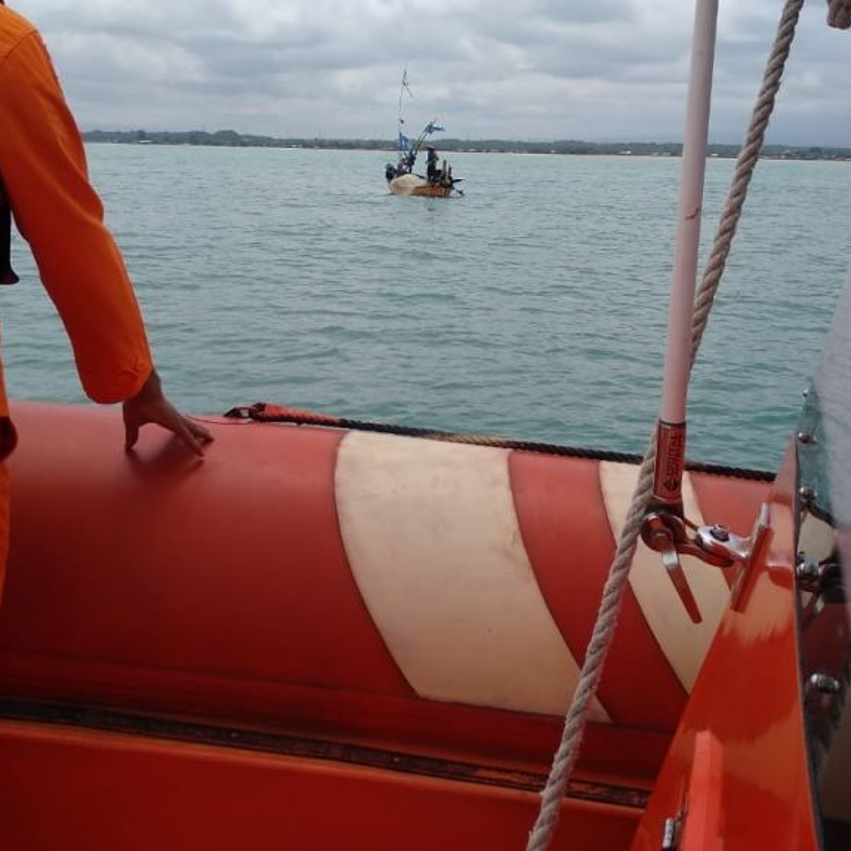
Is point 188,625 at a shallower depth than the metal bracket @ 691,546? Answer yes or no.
no
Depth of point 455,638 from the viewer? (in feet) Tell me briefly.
About 7.5ft from the camera.
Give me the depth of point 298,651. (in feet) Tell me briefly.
7.5ft.
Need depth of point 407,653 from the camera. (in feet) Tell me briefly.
Approximately 7.5ft.
